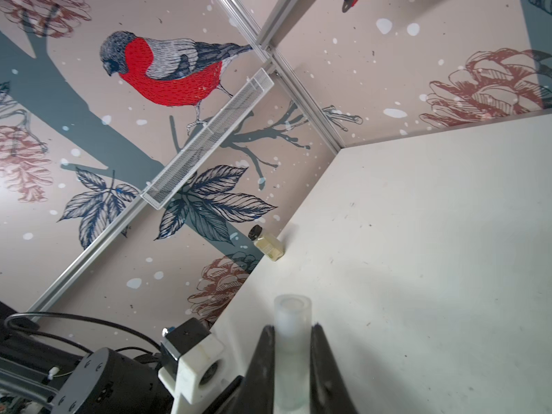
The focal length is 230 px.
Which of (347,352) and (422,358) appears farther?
(347,352)

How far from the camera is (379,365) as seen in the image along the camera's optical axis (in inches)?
12.15

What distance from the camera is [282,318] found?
0.302 ft

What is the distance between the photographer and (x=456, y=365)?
249 millimetres

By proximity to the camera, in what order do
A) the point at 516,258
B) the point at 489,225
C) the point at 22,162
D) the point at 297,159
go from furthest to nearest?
the point at 297,159, the point at 22,162, the point at 489,225, the point at 516,258

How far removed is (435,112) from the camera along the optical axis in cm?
51.9

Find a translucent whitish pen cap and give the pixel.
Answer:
[292,315]

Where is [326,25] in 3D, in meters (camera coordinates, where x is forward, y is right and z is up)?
(0.557, 0.125, 0.418)

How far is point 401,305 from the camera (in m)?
0.33

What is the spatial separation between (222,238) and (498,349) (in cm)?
66.8

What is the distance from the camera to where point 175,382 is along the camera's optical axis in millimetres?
188

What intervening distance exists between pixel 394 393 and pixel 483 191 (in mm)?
305

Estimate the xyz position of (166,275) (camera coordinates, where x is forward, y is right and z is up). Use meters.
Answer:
(0.711, -0.316, -0.187)

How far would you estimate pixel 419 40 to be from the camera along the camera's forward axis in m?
0.44

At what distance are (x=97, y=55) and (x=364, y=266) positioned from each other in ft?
2.55

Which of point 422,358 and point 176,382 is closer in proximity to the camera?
point 176,382

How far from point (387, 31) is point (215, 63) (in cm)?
47.7

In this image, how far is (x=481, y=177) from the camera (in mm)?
359
